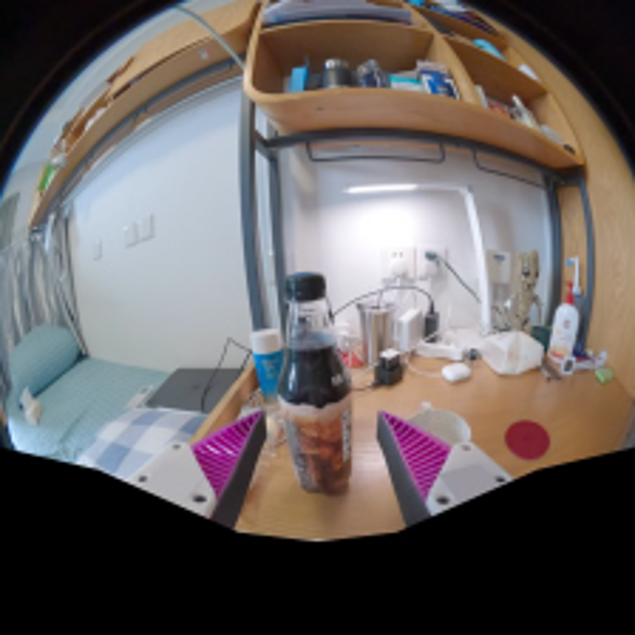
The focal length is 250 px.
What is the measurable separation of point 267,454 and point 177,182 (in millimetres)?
889

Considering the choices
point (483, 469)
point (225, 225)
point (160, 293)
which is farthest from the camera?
point (160, 293)

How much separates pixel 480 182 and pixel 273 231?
63.4cm

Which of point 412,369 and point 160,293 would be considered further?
point 160,293

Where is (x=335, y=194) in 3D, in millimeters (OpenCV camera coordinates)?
(46, -330, 614)

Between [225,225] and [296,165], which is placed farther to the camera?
[225,225]

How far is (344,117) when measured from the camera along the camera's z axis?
360mm

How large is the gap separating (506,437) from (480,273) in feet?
1.446

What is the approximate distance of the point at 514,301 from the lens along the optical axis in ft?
1.601

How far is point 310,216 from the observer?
64.0 centimetres

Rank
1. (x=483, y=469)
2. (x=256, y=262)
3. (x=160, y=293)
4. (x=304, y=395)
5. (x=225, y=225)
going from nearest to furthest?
(x=483, y=469), (x=304, y=395), (x=256, y=262), (x=225, y=225), (x=160, y=293)

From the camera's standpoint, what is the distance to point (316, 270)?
26.72 inches

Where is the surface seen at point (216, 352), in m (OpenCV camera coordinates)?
(-0.372, 0.134, 0.843)

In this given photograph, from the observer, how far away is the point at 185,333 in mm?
839

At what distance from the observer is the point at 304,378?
177mm

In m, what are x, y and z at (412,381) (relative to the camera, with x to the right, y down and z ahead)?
(0.184, 0.128, 0.452)

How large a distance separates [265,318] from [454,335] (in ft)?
1.525

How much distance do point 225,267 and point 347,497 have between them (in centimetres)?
72.1

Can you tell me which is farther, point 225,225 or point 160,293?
point 160,293

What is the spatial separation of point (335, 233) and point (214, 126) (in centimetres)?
60.8

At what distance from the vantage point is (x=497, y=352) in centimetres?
43.2

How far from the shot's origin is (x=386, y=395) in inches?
16.48

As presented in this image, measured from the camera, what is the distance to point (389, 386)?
44.4 cm
